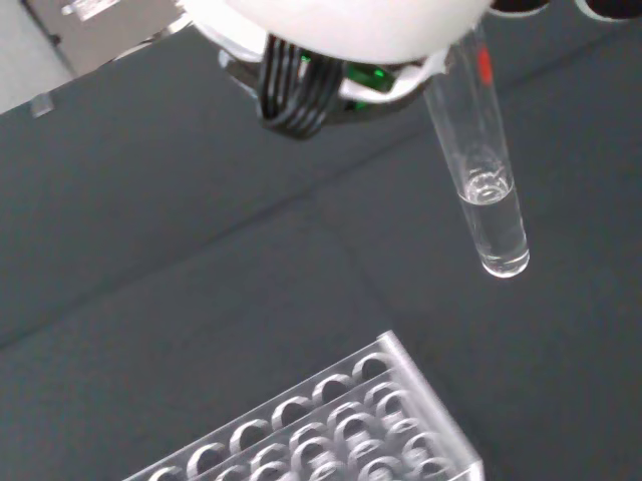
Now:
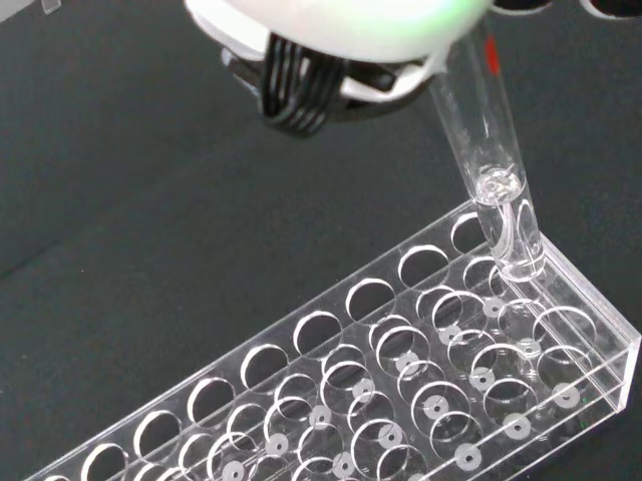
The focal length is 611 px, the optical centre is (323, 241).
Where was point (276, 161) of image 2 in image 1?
[233, 277]
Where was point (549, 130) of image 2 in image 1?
[448, 277]
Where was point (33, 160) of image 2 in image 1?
[19, 251]
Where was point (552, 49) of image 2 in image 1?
[457, 211]
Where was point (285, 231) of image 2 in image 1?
[234, 339]
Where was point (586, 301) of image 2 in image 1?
[443, 430]
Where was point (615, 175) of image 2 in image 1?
[492, 321]
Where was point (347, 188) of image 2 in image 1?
[289, 307]
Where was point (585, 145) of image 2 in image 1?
[473, 293]
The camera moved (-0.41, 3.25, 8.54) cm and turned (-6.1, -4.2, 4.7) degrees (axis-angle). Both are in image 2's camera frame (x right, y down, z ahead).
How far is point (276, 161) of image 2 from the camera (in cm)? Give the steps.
In image 1: (233, 277)
Lens distortion: small
Without the rotation = (233, 277) rotated by (6.1, 4.2, -4.7) degrees = (279, 217)
Parallax in y = 217 - 161 = 56 px
Pixels from centre = 217 - 241 = -24 px
Depth = (focal length · move down - pixels from centre · move ahead) / parallax = (611 · 3.25 - (-24) · 8.54) / 56 = (1985.75 - (-204.96)) / 56 = 2190.71 / 56 = 39.1 cm
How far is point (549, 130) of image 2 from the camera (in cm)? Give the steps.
In image 1: (448, 277)
Lens distortion: small
Without the rotation = (448, 277) rotated by (6.1, 4.2, -4.7) degrees = (495, 200)
Parallax in y = 200 - 130 = 70 px
Pixels from centre = 200 - 241 = -41 px
Depth = (focal length · move down - pixels from centre · move ahead) / parallax = (611 · 3.25 - (-41) · 8.54) / 70 = (1985.75 - (-350.14)) / 70 = 2335.89 / 70 = 33.4 cm
